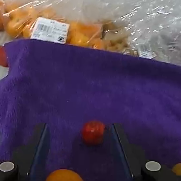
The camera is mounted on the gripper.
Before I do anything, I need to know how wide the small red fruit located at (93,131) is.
around 0.022 meters

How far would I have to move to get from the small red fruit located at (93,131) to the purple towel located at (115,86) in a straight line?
around 0.102 meters

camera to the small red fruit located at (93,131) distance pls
around 0.185 meters

